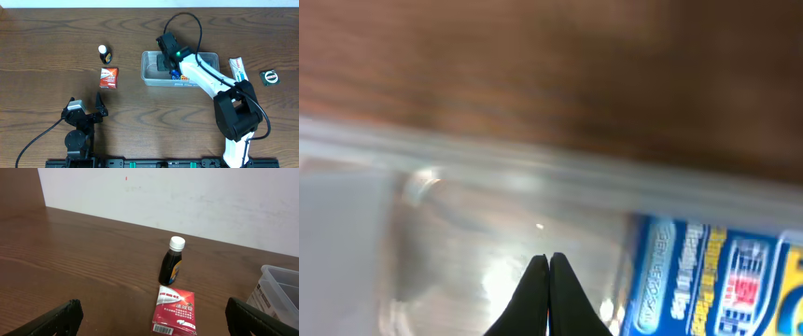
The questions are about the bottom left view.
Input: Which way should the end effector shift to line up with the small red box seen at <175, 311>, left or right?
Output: Right.
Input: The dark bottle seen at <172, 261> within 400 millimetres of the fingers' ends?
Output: Yes.
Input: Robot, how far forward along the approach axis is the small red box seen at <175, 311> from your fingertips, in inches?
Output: 4.4 inches.
